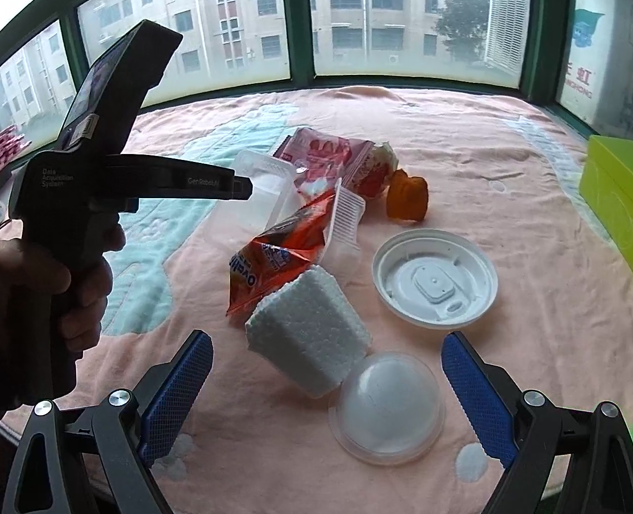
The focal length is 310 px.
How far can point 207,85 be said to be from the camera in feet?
2.12

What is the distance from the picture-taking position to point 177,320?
21.9 cm

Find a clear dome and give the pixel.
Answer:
(387, 408)

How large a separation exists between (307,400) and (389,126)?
1.355 feet

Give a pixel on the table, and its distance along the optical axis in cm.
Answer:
(548,351), 16.6 cm

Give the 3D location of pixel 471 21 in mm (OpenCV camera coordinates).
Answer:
(367, -567, 501)

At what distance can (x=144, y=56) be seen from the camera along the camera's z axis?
0.365 feet

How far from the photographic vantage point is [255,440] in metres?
0.15

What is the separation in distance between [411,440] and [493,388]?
99 millimetres

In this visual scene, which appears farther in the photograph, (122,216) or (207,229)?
(122,216)

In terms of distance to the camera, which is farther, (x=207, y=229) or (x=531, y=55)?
(x=531, y=55)

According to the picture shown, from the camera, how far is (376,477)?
13.3 centimetres

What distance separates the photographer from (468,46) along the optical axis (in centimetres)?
55.2

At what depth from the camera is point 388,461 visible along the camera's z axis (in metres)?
0.14

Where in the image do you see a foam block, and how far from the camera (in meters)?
(310, 327), 0.153 meters

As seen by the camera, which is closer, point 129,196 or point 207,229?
point 129,196

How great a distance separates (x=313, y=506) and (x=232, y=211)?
0.28 m

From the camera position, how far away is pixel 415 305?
0.687ft

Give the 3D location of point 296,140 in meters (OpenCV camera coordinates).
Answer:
(-0.023, -0.131, 0.327)

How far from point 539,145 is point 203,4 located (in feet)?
2.50
